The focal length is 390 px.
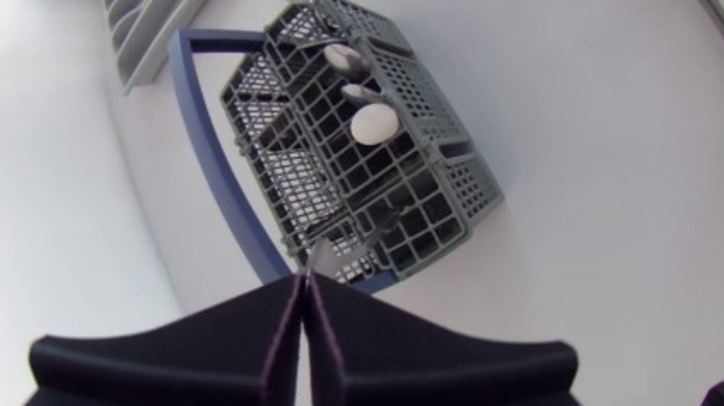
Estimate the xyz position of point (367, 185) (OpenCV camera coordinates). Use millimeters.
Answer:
(4, -12, 270)

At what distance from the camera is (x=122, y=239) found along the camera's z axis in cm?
66.6

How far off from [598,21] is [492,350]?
32.3cm

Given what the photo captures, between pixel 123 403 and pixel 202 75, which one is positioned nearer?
pixel 123 403

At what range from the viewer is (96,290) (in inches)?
22.79

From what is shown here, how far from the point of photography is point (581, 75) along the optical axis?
0.28m

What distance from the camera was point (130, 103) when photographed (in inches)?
27.17

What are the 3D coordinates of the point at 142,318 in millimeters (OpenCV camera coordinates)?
(-406, 226, 625)

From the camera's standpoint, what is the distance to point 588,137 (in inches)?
11.15

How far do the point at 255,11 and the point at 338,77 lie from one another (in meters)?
0.28

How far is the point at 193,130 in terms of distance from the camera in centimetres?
21.2

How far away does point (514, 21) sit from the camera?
296 millimetres

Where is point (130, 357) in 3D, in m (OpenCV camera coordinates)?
(-0.029, 0.021, 0.041)

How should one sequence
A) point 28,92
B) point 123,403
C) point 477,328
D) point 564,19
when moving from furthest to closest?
point 28,92, point 477,328, point 564,19, point 123,403

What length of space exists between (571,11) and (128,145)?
0.82m

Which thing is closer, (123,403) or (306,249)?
(123,403)

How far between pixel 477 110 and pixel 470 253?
13.3 centimetres

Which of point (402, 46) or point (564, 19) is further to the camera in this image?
point (402, 46)

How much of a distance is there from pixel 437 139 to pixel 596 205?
6.17 inches

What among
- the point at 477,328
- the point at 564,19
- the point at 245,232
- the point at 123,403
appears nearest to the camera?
the point at 123,403

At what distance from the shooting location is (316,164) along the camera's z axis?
30.1 cm

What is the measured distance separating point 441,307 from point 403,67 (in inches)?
9.37

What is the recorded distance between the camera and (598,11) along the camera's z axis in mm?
254
